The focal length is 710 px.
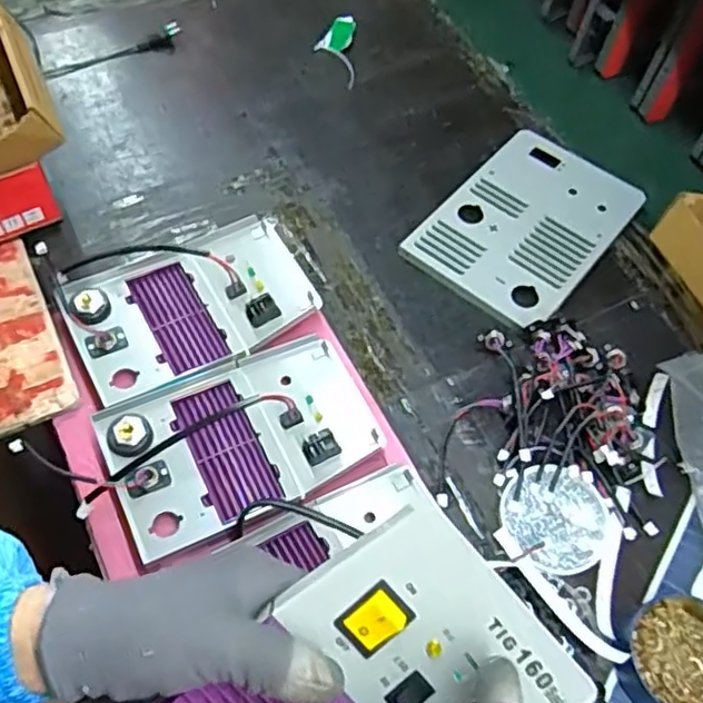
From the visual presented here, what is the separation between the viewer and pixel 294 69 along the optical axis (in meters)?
0.984

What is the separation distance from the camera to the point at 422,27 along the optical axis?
1.047 m

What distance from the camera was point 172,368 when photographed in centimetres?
69.7

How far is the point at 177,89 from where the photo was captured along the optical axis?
95.7 cm

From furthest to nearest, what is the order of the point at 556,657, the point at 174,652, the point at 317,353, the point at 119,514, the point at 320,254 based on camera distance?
the point at 320,254
the point at 317,353
the point at 119,514
the point at 556,657
the point at 174,652

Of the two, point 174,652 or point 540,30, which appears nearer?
point 174,652

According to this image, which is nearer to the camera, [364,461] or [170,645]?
[170,645]

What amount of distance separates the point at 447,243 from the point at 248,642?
57.9cm

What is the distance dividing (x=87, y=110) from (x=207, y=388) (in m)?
0.469

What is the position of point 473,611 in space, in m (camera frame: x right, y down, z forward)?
(0.059, 0.125, 0.341)

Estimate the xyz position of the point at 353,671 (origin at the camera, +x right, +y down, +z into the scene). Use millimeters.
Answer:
(1, 152, 338)

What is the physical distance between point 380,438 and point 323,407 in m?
0.065

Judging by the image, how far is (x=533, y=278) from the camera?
79.1 cm

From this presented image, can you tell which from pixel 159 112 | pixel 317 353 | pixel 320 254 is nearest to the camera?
pixel 317 353

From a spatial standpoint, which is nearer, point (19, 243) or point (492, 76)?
point (19, 243)

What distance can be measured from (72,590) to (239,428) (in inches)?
13.25

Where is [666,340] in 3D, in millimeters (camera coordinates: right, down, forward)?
(348, -12, 784)

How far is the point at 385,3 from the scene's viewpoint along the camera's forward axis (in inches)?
42.37

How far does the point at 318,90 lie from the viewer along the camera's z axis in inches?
38.24

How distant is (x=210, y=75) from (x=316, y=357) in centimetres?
49.7

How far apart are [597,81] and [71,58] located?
0.750 m

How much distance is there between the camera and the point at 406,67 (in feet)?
3.298

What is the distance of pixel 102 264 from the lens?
0.743m
